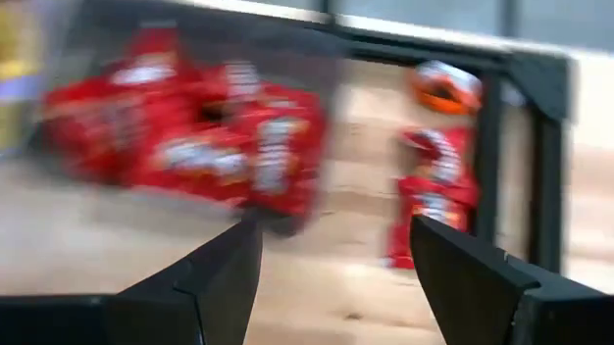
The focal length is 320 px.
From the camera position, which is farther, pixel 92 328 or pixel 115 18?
pixel 115 18

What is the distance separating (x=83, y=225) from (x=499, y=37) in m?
0.42

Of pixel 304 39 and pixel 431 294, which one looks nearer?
pixel 431 294

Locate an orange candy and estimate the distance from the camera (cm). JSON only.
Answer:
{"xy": [446, 86], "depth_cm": 27.5}

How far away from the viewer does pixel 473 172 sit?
27.4cm

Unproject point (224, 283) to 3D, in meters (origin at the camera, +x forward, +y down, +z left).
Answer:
(0.070, 0.025, 0.018)

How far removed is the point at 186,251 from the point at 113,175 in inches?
3.43

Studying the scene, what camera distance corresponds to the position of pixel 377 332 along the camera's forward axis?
0.27 m

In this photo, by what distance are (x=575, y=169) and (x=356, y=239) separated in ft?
0.66

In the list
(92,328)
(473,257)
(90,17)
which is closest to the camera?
(92,328)

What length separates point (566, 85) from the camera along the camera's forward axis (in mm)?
275

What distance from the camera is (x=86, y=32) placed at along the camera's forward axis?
0.741 feet

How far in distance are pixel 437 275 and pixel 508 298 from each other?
26 millimetres

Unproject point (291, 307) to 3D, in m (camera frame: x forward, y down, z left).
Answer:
(0.267, 0.114, 0.013)

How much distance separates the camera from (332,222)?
0.911 ft

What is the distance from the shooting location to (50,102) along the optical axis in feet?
0.72

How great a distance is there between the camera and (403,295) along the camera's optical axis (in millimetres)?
270

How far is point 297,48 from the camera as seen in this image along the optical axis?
0.909 ft
